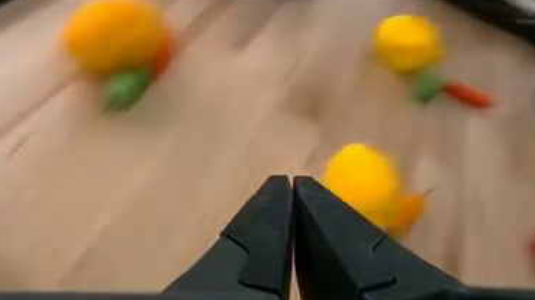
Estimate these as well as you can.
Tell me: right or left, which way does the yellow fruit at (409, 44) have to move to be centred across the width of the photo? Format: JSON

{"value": "left"}

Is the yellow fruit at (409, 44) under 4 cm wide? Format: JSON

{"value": false}

